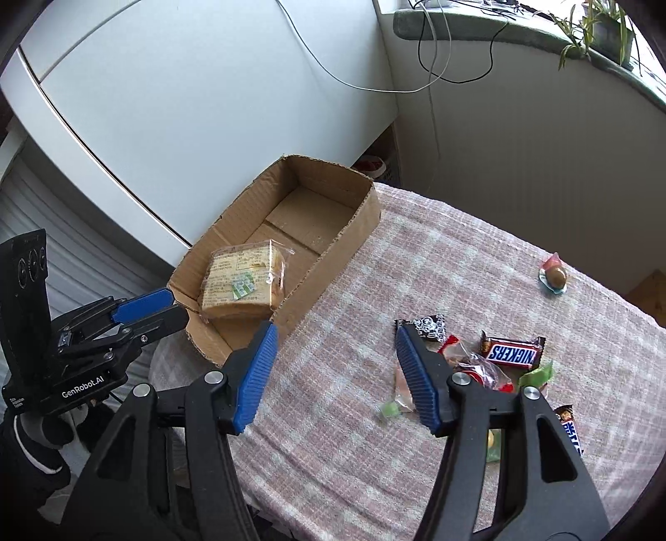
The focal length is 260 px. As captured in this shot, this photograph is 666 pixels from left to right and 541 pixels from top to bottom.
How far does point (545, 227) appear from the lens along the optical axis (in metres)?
0.550

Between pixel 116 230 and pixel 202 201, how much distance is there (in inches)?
7.48

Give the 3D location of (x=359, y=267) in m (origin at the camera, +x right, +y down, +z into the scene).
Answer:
(0.029, 0.005, 0.298)

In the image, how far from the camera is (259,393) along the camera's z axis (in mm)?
85

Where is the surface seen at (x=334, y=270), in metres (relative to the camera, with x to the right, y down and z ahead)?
(0.000, 0.008, 0.280)

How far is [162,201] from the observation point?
28.3 cm

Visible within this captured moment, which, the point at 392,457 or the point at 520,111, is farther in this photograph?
the point at 520,111

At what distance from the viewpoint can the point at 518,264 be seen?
237 millimetres

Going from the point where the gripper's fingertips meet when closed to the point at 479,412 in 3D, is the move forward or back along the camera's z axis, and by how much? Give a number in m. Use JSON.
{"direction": "back", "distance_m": 0.073}

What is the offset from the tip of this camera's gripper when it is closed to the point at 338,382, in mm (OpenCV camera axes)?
(3, 83, 109)

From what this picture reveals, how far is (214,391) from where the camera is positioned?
0.068 meters

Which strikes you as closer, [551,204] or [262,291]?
[262,291]

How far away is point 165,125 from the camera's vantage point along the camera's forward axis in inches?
9.35

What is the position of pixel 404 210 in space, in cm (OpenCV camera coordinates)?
(8.9, -6.7, 31.4)

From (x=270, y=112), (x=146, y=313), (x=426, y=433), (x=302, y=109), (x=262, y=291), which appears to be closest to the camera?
(x=146, y=313)

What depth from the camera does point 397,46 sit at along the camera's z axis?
43.4 cm

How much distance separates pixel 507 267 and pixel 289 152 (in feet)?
1.270

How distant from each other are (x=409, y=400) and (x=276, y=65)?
48.0cm

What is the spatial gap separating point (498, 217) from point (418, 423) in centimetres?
69.0

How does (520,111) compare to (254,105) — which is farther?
(520,111)

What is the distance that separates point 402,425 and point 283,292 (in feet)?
0.627

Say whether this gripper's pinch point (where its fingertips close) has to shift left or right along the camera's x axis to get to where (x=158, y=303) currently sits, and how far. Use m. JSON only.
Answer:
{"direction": "left", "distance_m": 0.145}

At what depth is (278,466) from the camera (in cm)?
20.2

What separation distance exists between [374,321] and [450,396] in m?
0.192

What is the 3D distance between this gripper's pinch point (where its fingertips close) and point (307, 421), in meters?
0.157

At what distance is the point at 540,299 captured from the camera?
210mm

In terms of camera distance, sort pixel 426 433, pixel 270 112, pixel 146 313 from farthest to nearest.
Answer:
pixel 270 112, pixel 426 433, pixel 146 313
